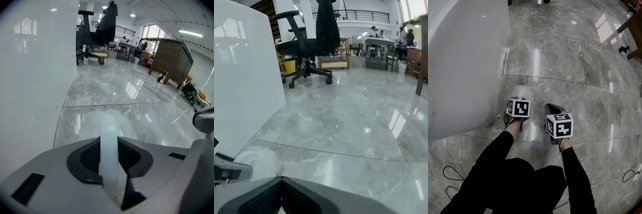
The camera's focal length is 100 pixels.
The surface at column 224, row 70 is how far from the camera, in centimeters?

22.9

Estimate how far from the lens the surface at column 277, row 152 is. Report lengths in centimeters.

28.4

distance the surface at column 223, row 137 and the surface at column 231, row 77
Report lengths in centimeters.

20.9

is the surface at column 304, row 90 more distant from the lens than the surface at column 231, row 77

yes

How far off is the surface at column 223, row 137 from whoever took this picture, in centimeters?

20.3

